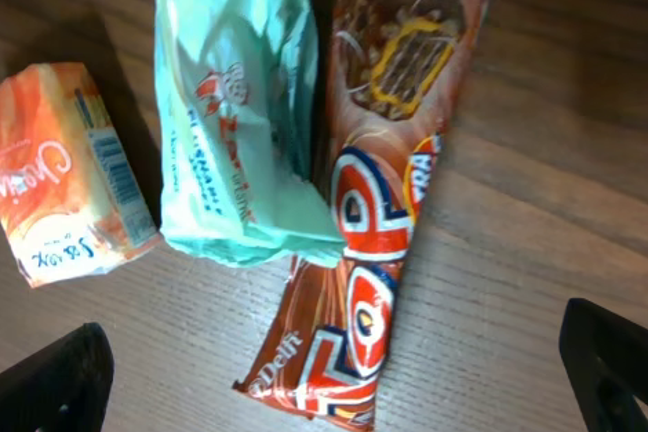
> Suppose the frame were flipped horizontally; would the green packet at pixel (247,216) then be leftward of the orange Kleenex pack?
yes
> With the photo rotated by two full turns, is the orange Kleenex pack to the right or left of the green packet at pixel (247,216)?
left
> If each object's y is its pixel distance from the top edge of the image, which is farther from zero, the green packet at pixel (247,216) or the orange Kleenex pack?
the green packet
